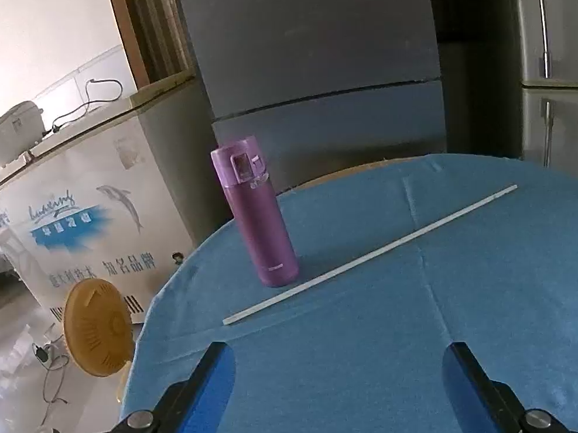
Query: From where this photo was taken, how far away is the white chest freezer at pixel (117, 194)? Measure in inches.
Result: Roughly 39.0 inches.
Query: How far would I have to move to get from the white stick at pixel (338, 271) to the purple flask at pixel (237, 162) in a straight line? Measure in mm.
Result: About 217 millimeters.
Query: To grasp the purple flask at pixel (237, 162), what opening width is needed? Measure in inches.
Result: Something like 2.4 inches.
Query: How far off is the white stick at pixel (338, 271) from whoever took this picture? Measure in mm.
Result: Looks like 531 millimeters.
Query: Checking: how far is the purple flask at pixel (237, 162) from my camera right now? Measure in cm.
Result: That's 41.3 centimeters.
